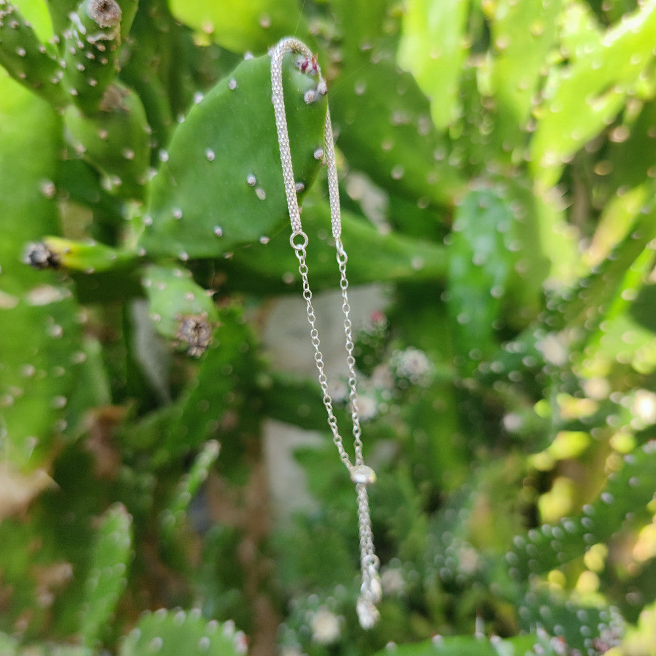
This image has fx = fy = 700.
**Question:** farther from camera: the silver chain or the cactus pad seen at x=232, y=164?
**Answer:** The silver chain

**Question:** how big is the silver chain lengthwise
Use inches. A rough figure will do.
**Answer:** 5 inches

